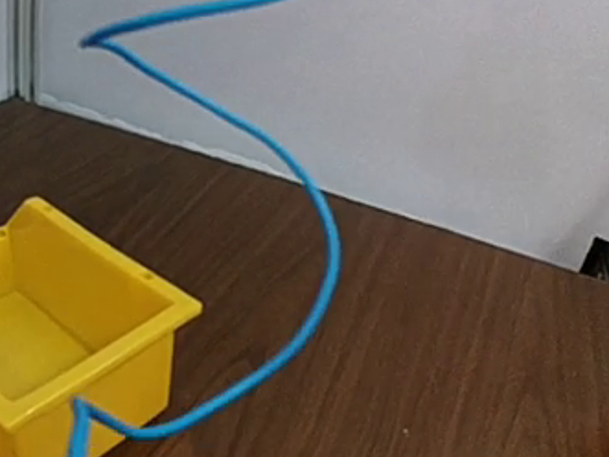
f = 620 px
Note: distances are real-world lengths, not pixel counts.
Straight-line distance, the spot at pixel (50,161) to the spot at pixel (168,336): 33.8 centimeters.
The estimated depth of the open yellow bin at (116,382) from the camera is 27.7 centimeters.
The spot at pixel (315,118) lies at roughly 63.8 centimeters from the camera.
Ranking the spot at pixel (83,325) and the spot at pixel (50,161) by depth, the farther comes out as the spot at pixel (50,161).
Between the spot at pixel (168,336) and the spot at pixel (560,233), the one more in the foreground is the spot at pixel (168,336).
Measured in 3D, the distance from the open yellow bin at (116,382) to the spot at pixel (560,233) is 49.4 centimeters.
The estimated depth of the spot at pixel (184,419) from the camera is 32.5 centimeters.
